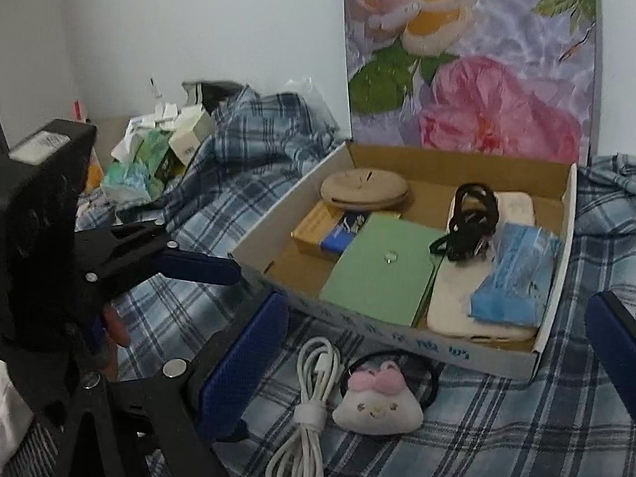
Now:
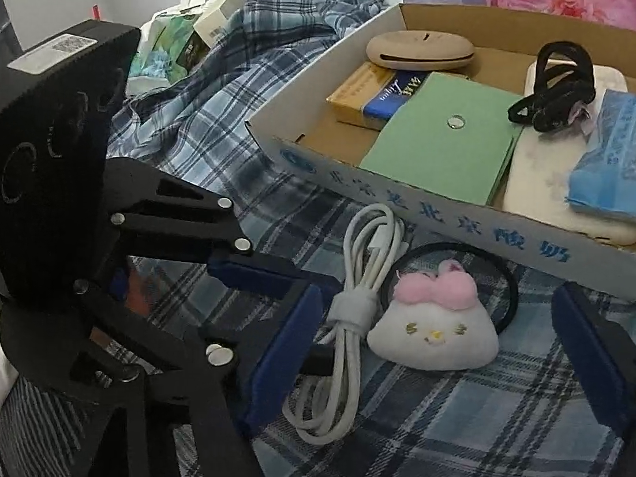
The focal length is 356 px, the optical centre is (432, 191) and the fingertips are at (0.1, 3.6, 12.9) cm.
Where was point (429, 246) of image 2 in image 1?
[372, 354]
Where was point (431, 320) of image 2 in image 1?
[373, 401]
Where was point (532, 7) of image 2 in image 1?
[458, 140]
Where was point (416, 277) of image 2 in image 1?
[362, 373]
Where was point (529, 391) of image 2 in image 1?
[450, 447]
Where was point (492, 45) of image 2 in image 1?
[424, 179]
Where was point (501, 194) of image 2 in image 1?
[425, 313]
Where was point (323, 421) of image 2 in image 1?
out of view
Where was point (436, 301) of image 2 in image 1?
[376, 389]
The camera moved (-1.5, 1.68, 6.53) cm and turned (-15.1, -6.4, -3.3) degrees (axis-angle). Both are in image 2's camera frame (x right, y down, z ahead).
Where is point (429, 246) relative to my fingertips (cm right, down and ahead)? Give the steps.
In image 1: (372, 354)
Lens distortion: too large to triangulate
Depth ~ 16.8 cm
Right of the camera = (x - centre x) * depth / focal length = (429 - 432) * 16.8 / 356 = -0.1 cm
Down from the camera = (y - centre y) * depth / focal length = (246 - 191) * 16.8 / 356 = 2.6 cm
Offset = (right, down, depth) - fingertips = (-0.1, 2.6, 16.8) - (0.1, 3.6, 12.9) = (-0.2, -1.0, 3.9) cm
Between the fingers? no
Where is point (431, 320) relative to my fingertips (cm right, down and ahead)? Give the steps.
In image 1: (373, 401)
Lens distortion: too large to triangulate
Depth ~ 12.0 cm
Right of the camera ~ 0.0 cm
Down from the camera ~ 4.6 cm
Offset = (right, down, depth) - fingertips = (0.0, 4.6, 12.0) - (0.1, 3.6, 12.9) = (-0.1, 1.0, -0.9) cm
Between the fingers? yes
